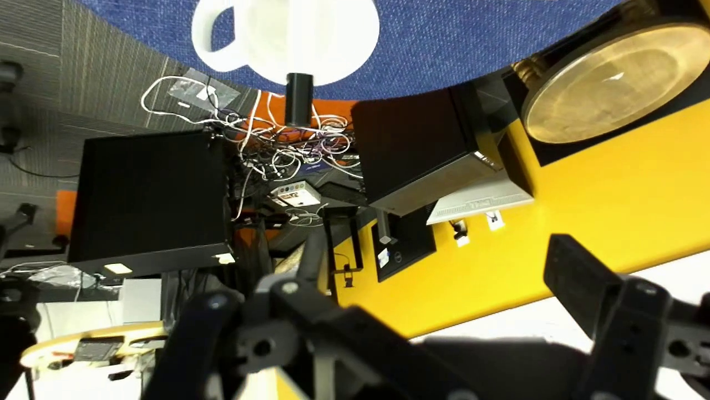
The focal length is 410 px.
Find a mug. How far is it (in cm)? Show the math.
Pixel: (344, 38)
Opposite edges: (192, 43), (376, 43)
Span in pixels = 376 - 192 = 184 px
Real span ≈ 12.5 cm
Distance = focal length × real span / span in pixels = 410 × 12.5 / 184 = 27.9 cm
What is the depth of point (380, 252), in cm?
252.9
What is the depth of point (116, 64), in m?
1.341
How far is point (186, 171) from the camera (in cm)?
164.1
